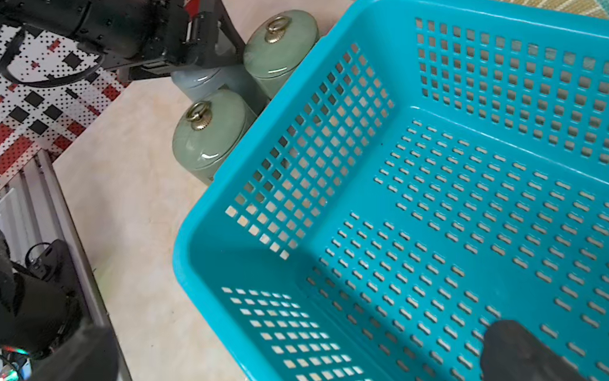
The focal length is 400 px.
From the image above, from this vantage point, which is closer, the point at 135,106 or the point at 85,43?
the point at 85,43

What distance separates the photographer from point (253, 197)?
30.4 cm

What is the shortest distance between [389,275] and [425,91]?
0.152 metres

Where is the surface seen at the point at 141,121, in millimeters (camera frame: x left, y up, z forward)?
(236, 95, 556)

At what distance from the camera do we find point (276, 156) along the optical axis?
0.310 m

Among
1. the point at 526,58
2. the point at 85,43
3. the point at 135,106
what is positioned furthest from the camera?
the point at 135,106

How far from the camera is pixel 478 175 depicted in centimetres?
32.4

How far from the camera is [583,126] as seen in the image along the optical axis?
0.879 feet

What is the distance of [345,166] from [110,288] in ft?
0.952

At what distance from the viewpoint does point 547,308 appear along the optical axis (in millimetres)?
271

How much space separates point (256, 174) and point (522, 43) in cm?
20.2

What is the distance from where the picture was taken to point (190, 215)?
0.287 m

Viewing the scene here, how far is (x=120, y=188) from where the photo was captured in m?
0.511

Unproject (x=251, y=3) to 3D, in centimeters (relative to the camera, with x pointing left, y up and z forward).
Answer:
(8.1, 26.8, 57.3)

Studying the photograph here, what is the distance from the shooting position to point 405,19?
1.002 ft

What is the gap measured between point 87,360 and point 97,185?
0.506 meters

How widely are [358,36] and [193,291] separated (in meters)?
0.223

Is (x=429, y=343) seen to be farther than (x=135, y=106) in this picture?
No

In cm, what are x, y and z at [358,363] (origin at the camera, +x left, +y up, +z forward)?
(-3.6, -10.7, 28.9)

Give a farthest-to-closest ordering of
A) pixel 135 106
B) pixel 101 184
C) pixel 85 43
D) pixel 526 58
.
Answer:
pixel 135 106 → pixel 101 184 → pixel 85 43 → pixel 526 58

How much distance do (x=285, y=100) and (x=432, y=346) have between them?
0.629 ft

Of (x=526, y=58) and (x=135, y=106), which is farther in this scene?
(x=135, y=106)

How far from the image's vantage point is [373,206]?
0.350 metres
